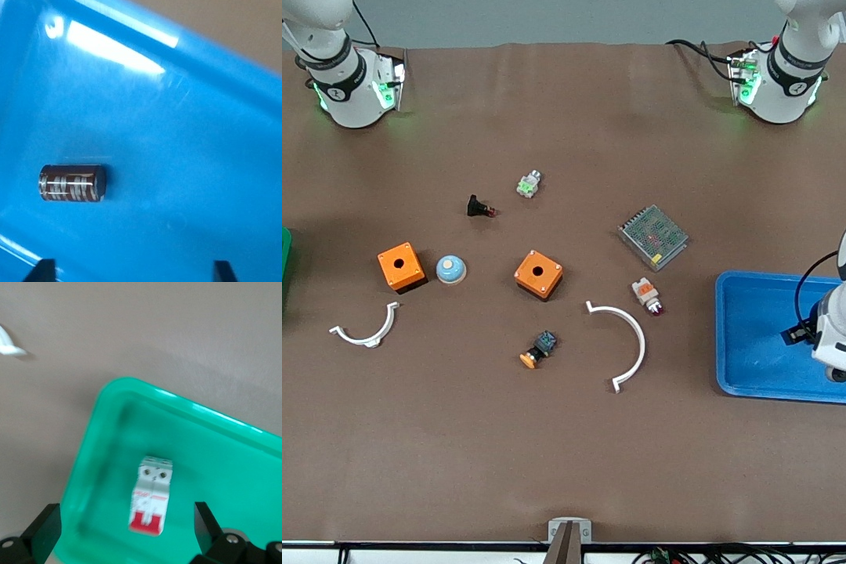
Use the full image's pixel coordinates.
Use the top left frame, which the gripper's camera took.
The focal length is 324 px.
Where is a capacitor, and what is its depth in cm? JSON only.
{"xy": [72, 184], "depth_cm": 23.8}
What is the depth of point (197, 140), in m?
0.248
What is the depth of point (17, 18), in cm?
23.5
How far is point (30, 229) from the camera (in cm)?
29.0
